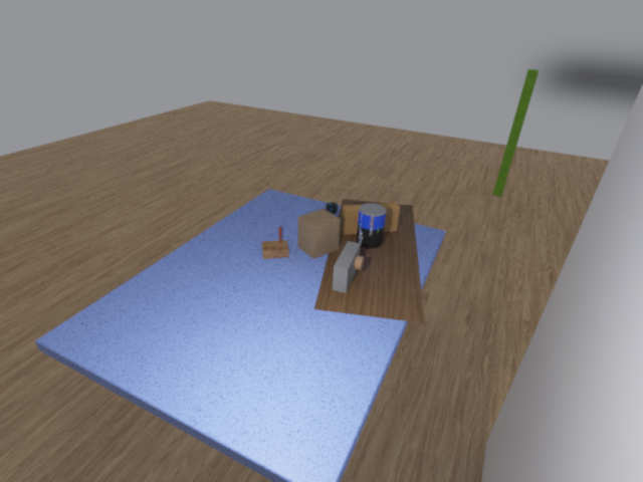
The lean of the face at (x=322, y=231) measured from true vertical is 1 deg.
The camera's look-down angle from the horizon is 32 deg.
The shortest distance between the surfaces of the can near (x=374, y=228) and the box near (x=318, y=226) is 60 mm.
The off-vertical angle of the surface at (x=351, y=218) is 0 deg.
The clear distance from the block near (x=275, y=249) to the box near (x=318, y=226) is 29 mm.
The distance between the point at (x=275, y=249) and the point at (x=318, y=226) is 135 mm.
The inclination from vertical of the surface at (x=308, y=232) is 0 deg.
